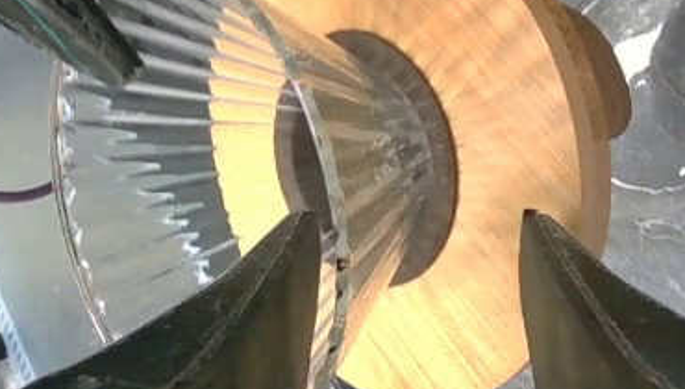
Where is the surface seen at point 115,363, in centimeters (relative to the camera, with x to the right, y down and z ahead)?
(-2.3, 1.7, 8.6)

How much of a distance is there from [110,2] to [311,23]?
0.047 meters

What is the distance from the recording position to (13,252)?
778mm

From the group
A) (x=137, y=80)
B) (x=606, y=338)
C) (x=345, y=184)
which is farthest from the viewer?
(x=137, y=80)

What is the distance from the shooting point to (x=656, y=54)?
0.276m

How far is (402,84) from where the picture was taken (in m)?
0.169

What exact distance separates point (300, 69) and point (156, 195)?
0.082m

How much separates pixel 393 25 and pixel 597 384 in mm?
103

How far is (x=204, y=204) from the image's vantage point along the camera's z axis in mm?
214

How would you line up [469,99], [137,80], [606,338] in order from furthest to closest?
[137,80] > [469,99] > [606,338]

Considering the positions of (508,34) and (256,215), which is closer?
(508,34)

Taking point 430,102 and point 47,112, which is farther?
point 47,112

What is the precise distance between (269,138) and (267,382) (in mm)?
107

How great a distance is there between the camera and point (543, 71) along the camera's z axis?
147mm

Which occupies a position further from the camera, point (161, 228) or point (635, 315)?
point (161, 228)

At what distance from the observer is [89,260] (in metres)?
0.202

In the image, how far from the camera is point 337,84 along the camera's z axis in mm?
149

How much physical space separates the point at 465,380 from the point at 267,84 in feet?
0.275

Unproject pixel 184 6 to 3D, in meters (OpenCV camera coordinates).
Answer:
(-0.033, -0.040, 0.171)

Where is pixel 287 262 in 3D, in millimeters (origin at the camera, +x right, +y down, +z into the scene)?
(-8, 10, 120)

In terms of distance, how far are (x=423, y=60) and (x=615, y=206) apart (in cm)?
16.4

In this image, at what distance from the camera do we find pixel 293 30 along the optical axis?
0.150m

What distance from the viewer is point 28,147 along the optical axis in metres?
0.709
